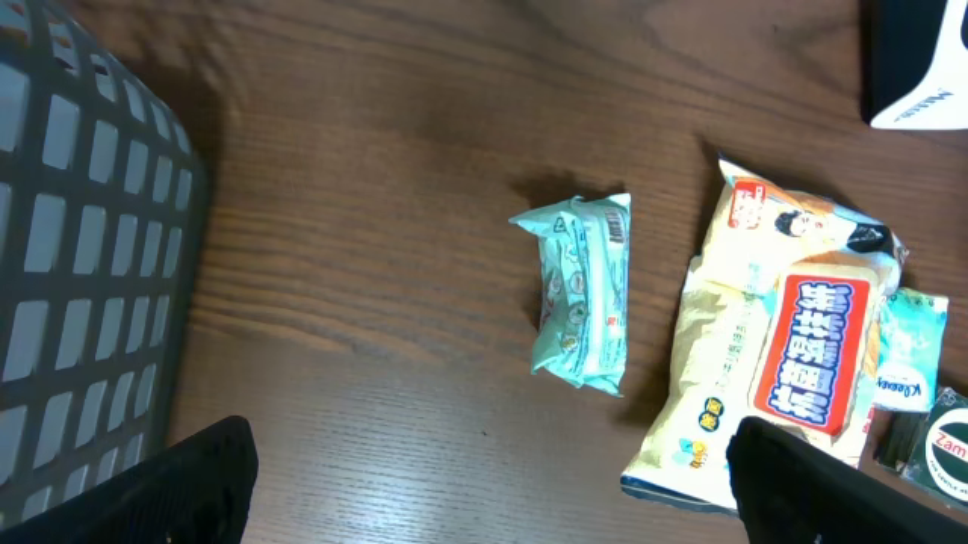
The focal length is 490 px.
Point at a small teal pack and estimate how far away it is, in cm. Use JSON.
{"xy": [580, 227], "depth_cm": 28.1}
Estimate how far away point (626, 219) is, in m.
0.309
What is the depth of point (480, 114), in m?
0.325
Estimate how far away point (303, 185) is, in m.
0.316
